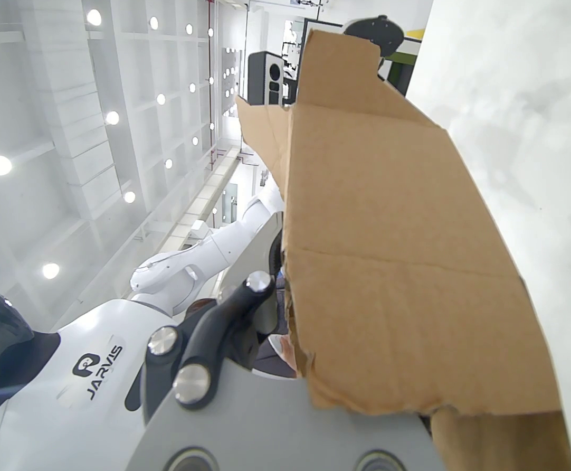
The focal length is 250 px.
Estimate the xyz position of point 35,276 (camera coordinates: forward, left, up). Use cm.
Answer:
(369.3, 371.6, -62.3)

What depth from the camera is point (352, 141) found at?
0.295 feet

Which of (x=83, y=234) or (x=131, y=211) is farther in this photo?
(x=131, y=211)

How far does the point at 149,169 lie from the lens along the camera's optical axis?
5172mm

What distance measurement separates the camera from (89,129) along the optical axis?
3953 mm

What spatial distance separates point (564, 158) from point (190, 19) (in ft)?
24.003

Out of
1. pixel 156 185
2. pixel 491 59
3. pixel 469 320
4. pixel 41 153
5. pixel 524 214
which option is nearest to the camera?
pixel 469 320

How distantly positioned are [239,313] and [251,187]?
656.5 cm

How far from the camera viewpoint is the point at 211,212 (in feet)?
21.137

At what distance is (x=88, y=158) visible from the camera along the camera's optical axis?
13.274 feet

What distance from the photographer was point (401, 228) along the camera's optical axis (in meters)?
0.075

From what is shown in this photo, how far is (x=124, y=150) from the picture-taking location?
4.519 metres

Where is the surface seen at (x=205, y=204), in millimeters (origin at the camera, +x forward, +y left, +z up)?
(6405, 2061, 823)

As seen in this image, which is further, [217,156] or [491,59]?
[217,156]

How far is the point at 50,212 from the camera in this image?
3876mm

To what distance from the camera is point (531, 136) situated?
0.235 metres

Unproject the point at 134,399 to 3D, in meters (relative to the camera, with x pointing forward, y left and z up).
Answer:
(0.357, 0.207, -0.224)

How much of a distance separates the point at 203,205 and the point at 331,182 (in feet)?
21.988

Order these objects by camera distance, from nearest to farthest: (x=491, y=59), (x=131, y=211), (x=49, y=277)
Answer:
(x=491, y=59), (x=49, y=277), (x=131, y=211)

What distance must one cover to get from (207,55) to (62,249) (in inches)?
215.62

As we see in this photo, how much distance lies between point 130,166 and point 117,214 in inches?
36.94

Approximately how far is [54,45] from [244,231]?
4856 millimetres

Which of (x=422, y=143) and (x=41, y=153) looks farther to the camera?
(x=41, y=153)
